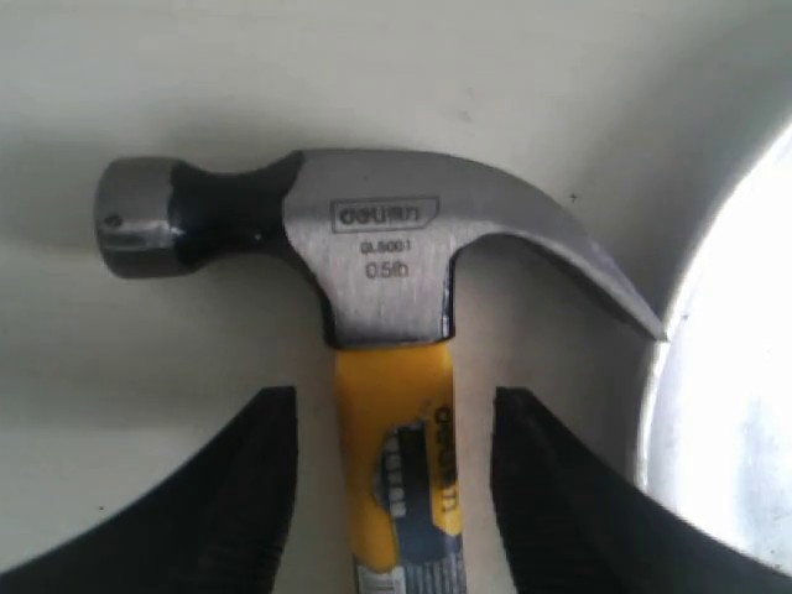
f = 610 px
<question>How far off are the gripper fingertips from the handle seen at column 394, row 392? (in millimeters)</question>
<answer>Roughly 8 mm.</answer>
